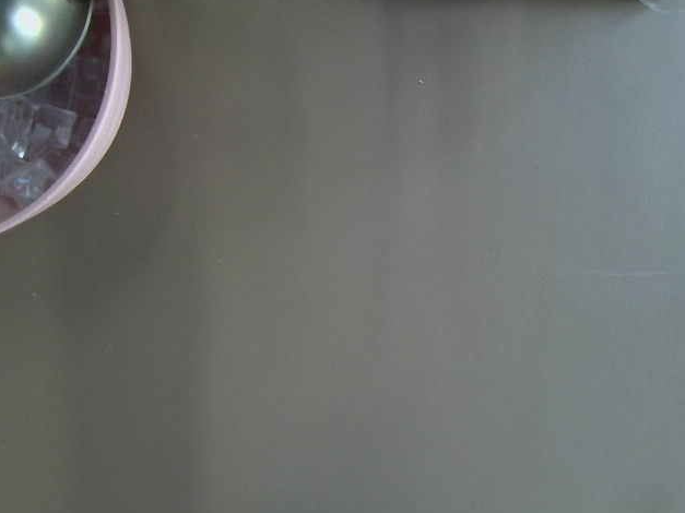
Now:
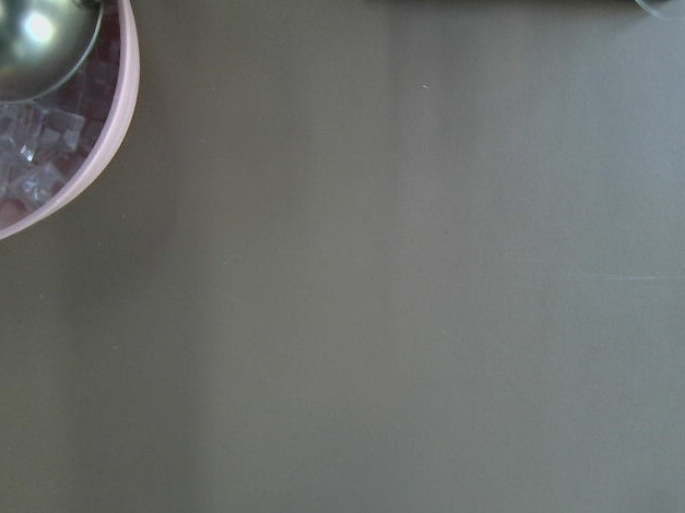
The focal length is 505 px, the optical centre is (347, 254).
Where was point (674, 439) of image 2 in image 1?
[672, 435]
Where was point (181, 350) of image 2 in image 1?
[177, 348]
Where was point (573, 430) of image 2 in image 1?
[571, 426]
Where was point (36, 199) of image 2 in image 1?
[28, 196]
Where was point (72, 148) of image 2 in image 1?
[64, 145]
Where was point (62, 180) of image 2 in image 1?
[54, 177]
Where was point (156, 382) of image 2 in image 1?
[152, 380]
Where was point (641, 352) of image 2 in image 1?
[640, 347]
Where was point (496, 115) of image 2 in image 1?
[493, 109]
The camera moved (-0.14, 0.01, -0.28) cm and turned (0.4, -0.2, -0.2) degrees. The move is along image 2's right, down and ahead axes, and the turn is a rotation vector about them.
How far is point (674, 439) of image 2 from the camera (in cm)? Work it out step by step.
Same point in image 1: (672, 435)
Lens distortion: small
With the camera's turn undone = (672, 435) rotated by (-0.4, 0.2, 0.2) degrees = (675, 441)
Parallax in y = 441 − 439 = 2 px, too small to triangulate
Depth by eye ≈ 36.7 cm
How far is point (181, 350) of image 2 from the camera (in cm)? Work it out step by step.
Same point in image 1: (177, 348)
Lens distortion: small
With the camera's turn undone = (177, 348) rotated by (-0.4, 0.2, 0.2) degrees = (178, 351)
Parallax in x = 178 − 181 = -3 px, too small to triangulate
Depth by eye ≈ 33.7 cm
